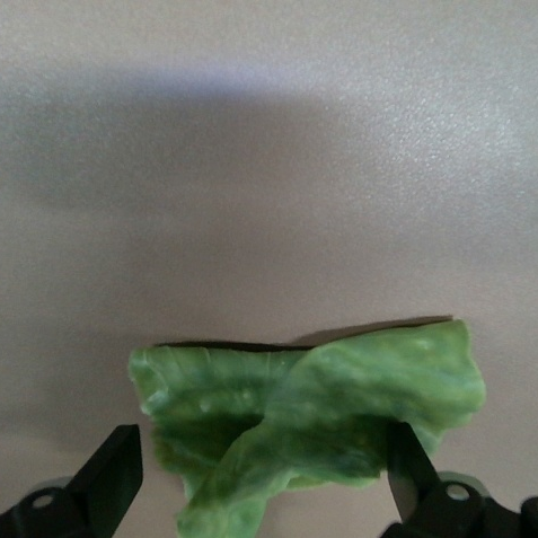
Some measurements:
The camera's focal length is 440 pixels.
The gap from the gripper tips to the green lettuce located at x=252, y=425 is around 1.8 cm.
